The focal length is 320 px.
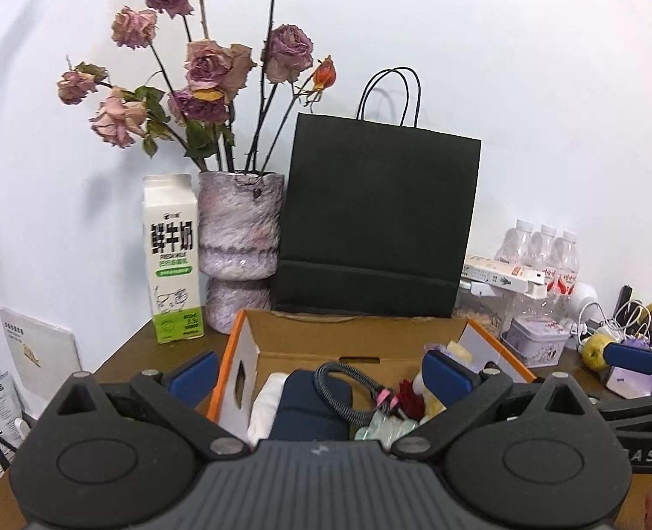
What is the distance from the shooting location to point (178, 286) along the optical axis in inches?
15.80

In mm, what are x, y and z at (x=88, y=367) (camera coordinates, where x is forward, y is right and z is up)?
(640, -628, -267)

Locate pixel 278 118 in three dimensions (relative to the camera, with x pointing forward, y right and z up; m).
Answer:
(0.483, -0.077, 0.242)

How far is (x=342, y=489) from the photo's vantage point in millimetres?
46

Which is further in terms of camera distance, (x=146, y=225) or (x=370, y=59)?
(x=370, y=59)

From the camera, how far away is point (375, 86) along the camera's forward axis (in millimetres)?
463

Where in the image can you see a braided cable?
(348, 396)

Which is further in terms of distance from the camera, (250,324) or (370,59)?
(370,59)

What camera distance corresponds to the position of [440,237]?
40.7 cm

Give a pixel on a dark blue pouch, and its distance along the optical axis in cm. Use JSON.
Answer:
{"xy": [312, 406], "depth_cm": 27.7}

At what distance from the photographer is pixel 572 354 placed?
467mm

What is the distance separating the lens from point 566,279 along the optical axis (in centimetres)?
48.0

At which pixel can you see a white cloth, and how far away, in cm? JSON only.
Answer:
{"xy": [265, 406], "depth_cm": 30.4}

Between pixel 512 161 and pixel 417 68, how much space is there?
234mm

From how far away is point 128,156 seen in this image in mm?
501

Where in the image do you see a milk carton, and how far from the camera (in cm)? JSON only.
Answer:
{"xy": [171, 263], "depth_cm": 38.9}

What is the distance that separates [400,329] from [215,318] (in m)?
0.270

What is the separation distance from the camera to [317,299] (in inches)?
17.32

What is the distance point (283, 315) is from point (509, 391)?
33.8 cm

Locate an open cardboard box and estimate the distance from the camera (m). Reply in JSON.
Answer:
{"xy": [357, 332], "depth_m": 0.417}

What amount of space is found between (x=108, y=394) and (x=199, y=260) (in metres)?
0.369

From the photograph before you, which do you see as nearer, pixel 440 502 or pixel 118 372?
pixel 440 502

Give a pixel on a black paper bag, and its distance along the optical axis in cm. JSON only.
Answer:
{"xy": [378, 221], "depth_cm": 41.2}
